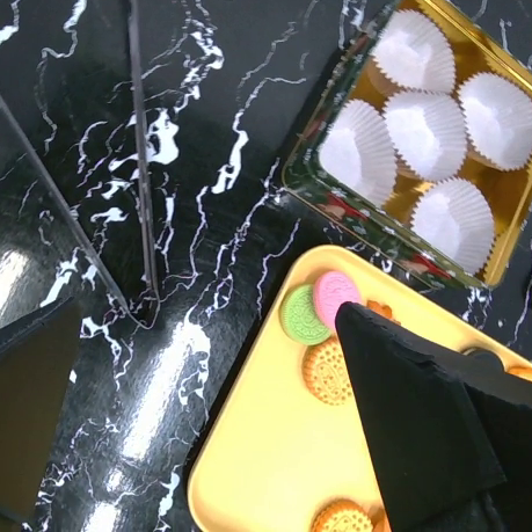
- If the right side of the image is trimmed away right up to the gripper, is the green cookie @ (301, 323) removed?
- yes
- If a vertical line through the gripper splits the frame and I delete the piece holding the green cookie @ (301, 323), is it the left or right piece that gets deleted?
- right
